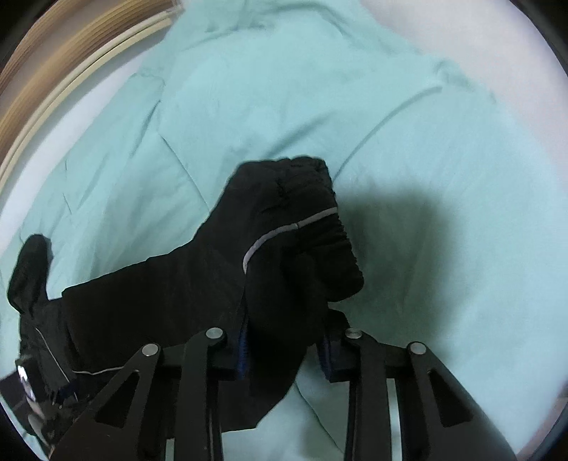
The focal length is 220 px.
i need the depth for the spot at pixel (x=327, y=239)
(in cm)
Roughly 10.7 centimetres.
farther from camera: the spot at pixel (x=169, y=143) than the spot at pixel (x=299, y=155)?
yes
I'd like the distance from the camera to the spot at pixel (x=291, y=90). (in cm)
Around 15.4 centimetres.
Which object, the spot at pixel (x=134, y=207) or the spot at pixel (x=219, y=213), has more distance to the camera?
My answer is the spot at pixel (x=134, y=207).
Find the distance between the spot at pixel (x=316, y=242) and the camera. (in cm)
Roughly 10.6 centimetres.
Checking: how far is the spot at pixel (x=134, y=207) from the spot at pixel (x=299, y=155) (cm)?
Approximately 23.7 centimetres.
